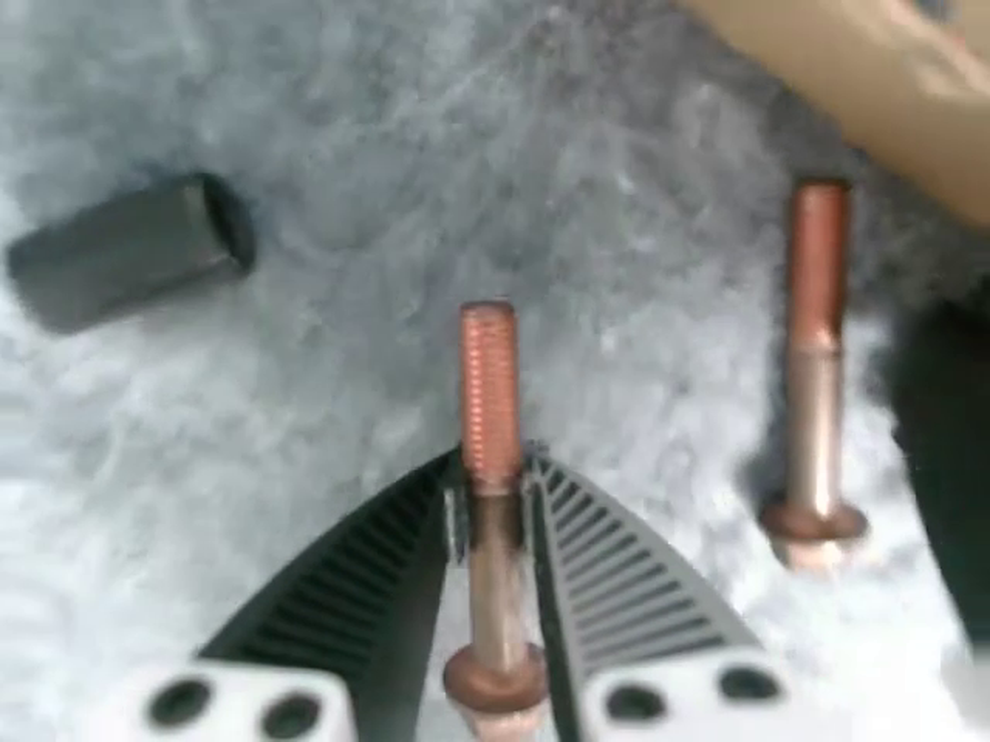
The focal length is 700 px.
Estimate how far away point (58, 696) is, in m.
0.148
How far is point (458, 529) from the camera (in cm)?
12.2
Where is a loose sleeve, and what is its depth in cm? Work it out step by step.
Location: (132, 252)
Edge pixels: (113, 197), (149, 305)
Apparent span = sqrt((149 - 113)^2 + (305 - 197)^2) = 114 px
Real span ≈ 1.7 cm
Depth = focal length * real span / apparent span = 700 * 1.7 / 114 = 10.4 cm
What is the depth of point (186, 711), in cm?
7.5
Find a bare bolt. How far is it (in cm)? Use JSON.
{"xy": [491, 364], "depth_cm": 11.6}
